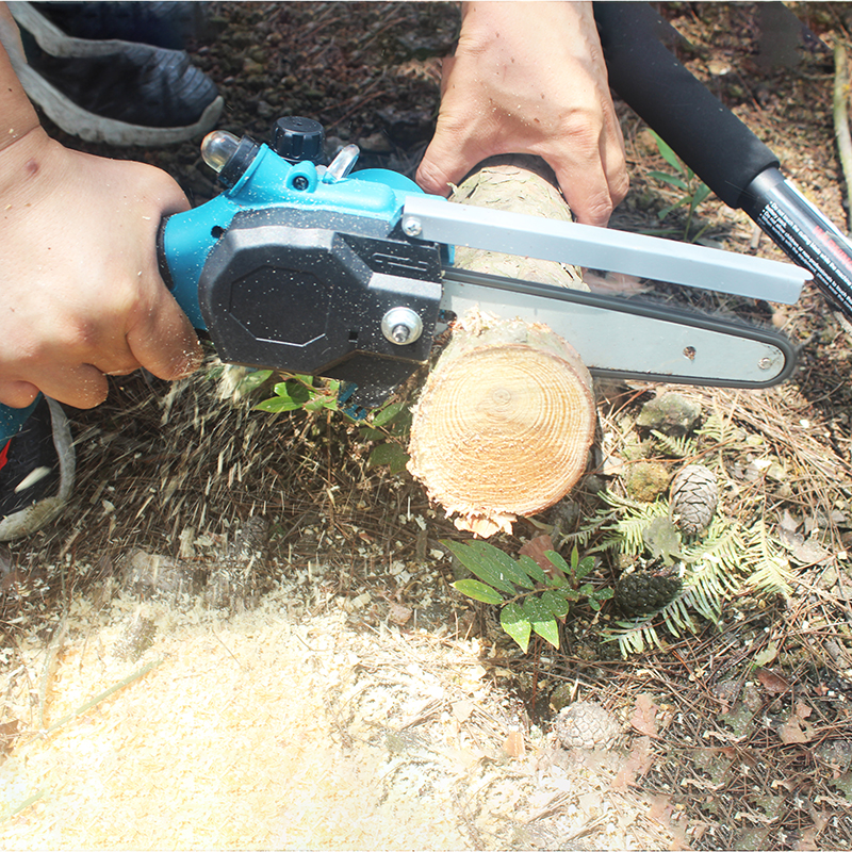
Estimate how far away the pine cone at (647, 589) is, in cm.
52.0
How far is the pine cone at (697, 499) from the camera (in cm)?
54.1
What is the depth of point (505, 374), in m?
0.446
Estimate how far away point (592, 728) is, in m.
0.508
